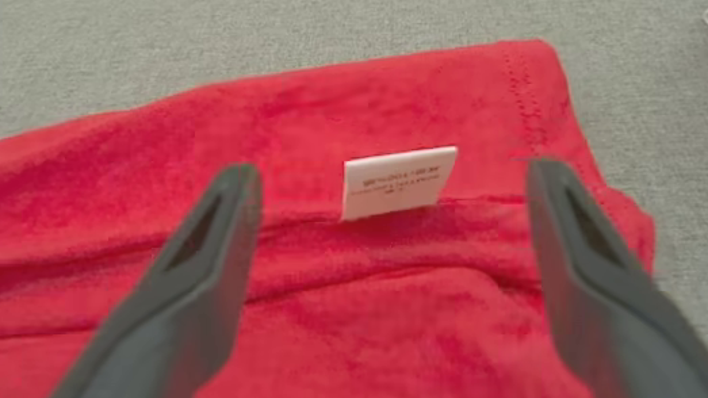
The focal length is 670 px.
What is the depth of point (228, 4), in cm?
33.5
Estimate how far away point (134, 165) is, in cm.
21.1
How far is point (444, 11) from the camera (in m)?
0.305
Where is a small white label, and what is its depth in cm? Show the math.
Position in the image: (400, 183)
Edge pixels: (342, 192), (451, 174)
Span in the image = sqrt((451 - 342)^2 + (192 - 174)^2) = 110 px
Actual span: about 3.0 cm
Distance = focal length * actual span / span in the image = 670 * 3.0 / 110 = 18.3 cm
